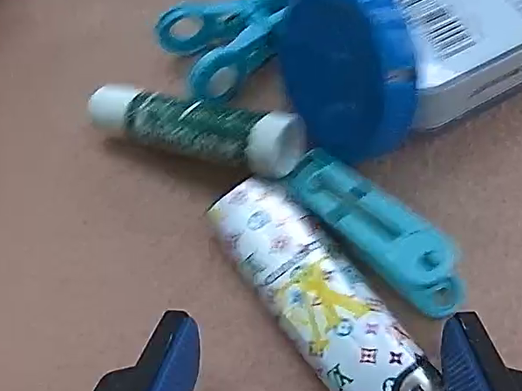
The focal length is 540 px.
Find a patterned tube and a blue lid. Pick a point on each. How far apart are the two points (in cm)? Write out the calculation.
Patterned tube: pixel (347, 335), depth ≈ 12.2 cm
Blue lid: pixel (347, 57), depth ≈ 12.6 cm
Gap across the image ≈ 6.6 cm
Depth gap = 12.6 - 12.2 = 0.4 cm
Straight-line distance = √(gap across the image² + depth gap²) = √(6.6² + 0.4²) = 6.6 cm
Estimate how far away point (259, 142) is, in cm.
13.7
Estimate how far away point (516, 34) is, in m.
0.13
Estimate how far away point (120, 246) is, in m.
0.15
